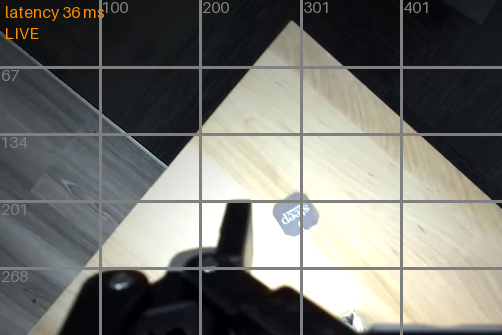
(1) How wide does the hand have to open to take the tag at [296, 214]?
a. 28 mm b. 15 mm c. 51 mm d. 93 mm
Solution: a.
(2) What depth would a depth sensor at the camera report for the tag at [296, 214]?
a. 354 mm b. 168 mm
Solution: a.
